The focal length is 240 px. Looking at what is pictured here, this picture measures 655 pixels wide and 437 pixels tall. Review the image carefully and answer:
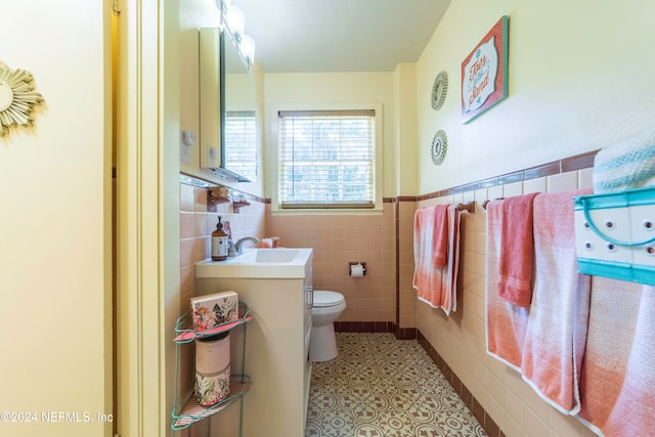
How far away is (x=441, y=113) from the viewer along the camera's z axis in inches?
64.7

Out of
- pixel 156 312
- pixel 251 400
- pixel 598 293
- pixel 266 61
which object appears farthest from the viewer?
pixel 266 61

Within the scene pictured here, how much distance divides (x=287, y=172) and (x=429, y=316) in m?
1.71

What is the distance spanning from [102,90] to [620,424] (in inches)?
68.4

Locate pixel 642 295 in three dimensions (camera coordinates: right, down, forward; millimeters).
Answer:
(698, 170, 525)

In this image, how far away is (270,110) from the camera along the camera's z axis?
219cm

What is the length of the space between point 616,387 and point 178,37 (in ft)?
5.76

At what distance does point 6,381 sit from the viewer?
79 cm

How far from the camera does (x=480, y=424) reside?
3.92 feet

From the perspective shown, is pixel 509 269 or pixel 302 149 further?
pixel 302 149

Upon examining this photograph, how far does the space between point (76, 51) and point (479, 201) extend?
68.1 inches

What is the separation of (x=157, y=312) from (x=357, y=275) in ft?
5.19

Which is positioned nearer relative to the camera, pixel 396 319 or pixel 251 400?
pixel 251 400

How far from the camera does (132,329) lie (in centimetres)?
81

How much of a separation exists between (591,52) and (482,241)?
2.55 feet

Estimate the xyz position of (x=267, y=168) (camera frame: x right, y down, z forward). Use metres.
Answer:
(-0.56, -0.47, 2.21)

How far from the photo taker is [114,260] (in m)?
0.81

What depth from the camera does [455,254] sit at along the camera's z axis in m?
1.33

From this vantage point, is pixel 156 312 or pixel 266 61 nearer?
pixel 156 312

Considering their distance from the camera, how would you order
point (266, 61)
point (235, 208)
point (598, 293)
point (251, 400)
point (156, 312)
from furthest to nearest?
point (266, 61), point (235, 208), point (251, 400), point (156, 312), point (598, 293)

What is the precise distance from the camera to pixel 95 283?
785mm

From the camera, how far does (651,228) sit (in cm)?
43

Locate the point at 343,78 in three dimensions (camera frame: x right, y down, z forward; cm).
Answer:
(15, -129, 218)
